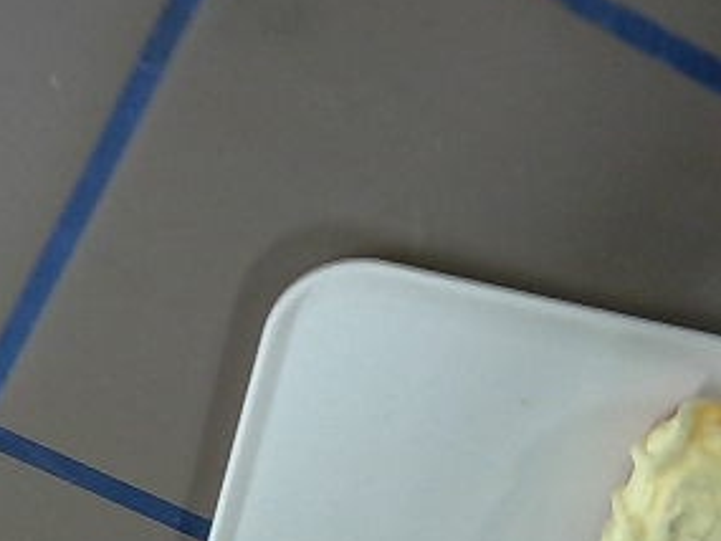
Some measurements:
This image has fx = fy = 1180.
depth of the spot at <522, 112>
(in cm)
40.0 centimetres.
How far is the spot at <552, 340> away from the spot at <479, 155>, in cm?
7.4 centimetres.
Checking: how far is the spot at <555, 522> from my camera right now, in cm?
45.6 centimetres.
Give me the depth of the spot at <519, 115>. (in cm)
40.0 centimetres.
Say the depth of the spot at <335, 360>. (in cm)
42.4 centimetres.
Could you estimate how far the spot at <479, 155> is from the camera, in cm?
40.3 centimetres.
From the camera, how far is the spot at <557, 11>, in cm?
38.9 centimetres.
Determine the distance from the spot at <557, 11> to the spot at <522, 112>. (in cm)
3.4 centimetres.
